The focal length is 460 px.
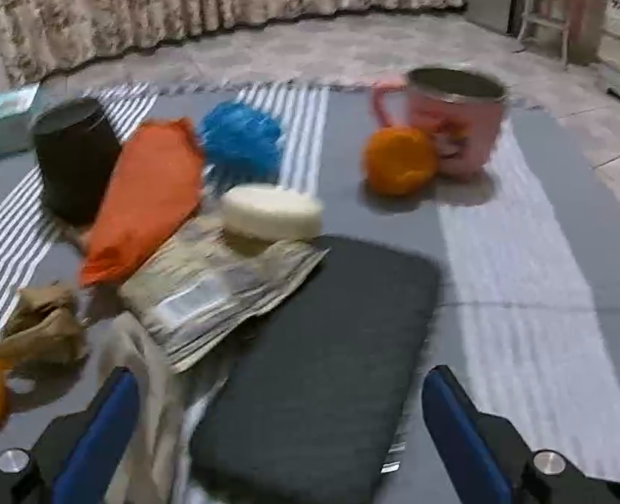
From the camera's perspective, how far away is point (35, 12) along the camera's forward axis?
1.68 metres

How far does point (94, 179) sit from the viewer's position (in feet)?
0.93

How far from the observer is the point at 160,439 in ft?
0.53

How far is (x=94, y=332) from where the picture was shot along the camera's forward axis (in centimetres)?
22.9

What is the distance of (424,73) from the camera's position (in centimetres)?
33.1

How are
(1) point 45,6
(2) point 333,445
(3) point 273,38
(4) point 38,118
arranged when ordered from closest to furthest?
(2) point 333,445, (4) point 38,118, (1) point 45,6, (3) point 273,38

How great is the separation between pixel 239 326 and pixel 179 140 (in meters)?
0.15

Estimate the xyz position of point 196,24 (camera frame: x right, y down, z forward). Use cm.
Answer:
(-58.0, -119.9, 213.4)

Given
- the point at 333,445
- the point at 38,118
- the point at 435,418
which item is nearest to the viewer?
the point at 435,418

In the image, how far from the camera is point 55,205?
11.37 inches

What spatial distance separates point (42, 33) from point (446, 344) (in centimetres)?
234.9

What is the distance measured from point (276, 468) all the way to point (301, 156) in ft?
0.83

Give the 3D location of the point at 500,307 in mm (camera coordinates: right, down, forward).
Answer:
(108, 31, 241)

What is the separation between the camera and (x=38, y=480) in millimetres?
65

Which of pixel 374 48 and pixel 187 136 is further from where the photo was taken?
pixel 374 48

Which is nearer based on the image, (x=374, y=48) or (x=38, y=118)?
(x=38, y=118)

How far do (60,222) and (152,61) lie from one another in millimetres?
2030

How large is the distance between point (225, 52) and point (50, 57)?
35.63 inches

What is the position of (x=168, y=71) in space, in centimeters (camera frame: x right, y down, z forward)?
(-63.3, -82.1, 187.8)

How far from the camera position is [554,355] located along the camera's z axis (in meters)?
0.21

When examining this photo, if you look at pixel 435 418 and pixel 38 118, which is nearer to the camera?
pixel 435 418

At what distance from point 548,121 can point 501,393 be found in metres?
0.34

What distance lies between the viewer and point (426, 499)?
16.4cm
